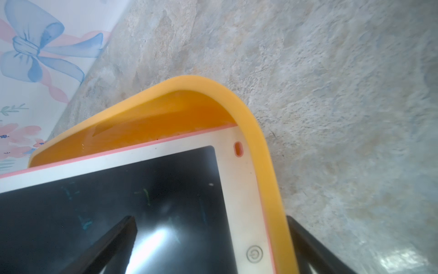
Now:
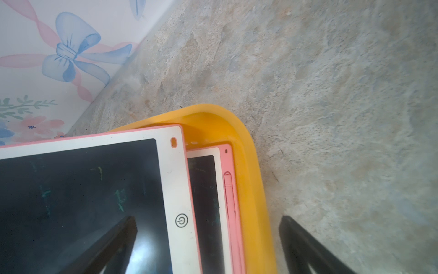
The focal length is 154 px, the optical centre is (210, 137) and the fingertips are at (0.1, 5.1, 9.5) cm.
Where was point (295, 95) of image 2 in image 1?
[285, 66]
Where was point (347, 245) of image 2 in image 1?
[356, 235]
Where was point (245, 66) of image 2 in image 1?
[226, 40]
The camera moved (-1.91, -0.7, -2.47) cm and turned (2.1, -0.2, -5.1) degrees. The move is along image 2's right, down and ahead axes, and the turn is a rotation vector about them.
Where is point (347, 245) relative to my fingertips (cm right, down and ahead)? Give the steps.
Match in image 1: (356, 235)
Lens distortion: small, but non-square pixels can throw off triangulation
Depth by eye ≈ 14.3 cm
Right of the camera ≈ 12.8 cm
Down from the camera ≈ 9.4 cm
Offset = (right, down, depth) − fingertips = (12.8, 9.4, 14.3) − (0.1, 5.1, 9.5) = (12.7, 4.3, 4.8) cm
Between the fingers? no
